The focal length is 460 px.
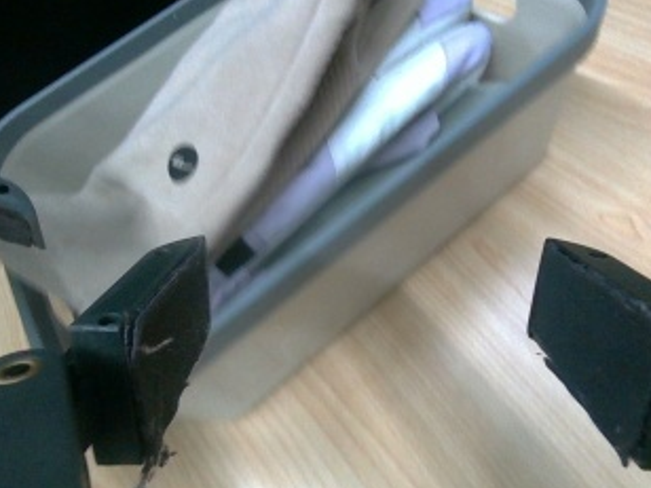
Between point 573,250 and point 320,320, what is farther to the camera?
point 320,320

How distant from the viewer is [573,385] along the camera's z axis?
8.4 centimetres

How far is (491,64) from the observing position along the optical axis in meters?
0.27

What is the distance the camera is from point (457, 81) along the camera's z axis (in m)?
0.20

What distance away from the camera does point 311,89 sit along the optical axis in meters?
0.17

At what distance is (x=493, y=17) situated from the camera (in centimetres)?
24.3

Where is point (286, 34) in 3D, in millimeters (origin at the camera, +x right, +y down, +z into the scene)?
(-14, -77, 170)

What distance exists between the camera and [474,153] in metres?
0.19

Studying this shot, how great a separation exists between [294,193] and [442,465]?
128 millimetres

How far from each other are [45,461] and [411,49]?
0.20 metres

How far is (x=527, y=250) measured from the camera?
0.754 ft

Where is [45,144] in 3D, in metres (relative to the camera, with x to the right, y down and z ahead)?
(-0.159, -0.056, 0.259)

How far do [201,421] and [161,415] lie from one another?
0.544 feet

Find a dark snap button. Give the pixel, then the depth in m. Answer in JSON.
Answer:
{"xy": [184, 159], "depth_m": 0.173}

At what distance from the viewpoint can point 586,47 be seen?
0.607ft

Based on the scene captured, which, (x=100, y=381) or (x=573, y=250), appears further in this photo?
(x=573, y=250)

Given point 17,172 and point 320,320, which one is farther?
point 17,172

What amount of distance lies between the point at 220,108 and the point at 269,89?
0.066ft
